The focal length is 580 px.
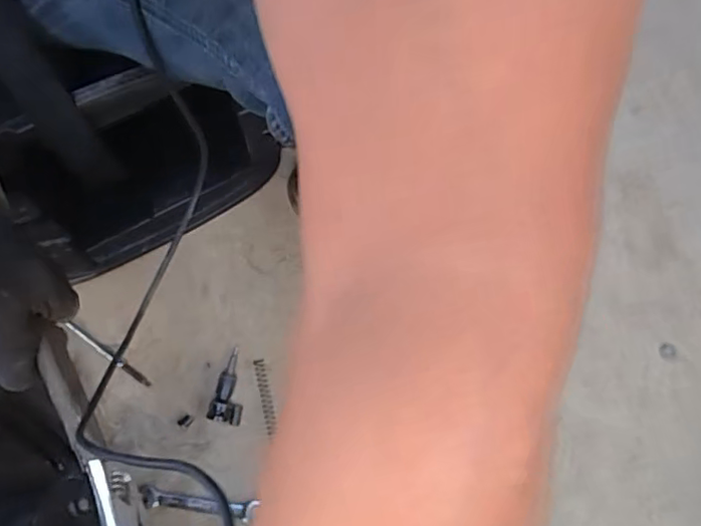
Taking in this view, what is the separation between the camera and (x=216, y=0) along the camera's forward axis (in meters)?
0.224

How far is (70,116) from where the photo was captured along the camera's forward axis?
42.1 centimetres

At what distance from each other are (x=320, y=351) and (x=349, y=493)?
3.2 centimetres

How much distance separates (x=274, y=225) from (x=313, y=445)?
0.525 m

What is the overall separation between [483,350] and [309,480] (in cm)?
5.3

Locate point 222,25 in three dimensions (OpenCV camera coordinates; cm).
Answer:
(-5.1, -9.4, 22.9)

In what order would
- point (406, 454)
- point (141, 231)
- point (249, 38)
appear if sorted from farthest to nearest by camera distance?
point (141, 231)
point (249, 38)
point (406, 454)

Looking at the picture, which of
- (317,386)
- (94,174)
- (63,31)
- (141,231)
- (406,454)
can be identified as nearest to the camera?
(406,454)

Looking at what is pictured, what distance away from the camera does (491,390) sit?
110 mm

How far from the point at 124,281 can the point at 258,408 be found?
20.4 cm

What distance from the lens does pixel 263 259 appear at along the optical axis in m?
0.643

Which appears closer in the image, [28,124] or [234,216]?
[28,124]

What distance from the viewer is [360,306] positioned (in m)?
0.126

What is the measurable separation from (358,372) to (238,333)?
0.524m

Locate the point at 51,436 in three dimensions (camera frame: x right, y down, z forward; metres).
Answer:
(-0.267, 0.155, 0.517)

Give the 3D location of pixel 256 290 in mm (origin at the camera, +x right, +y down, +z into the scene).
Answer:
(-104, 30, 638)

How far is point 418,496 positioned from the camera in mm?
111

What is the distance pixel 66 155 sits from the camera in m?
0.440

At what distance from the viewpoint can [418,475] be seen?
0.363 feet

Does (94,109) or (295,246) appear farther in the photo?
(295,246)

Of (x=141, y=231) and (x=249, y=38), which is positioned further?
(x=141, y=231)

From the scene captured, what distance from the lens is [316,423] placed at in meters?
0.134

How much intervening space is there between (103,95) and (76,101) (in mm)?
19
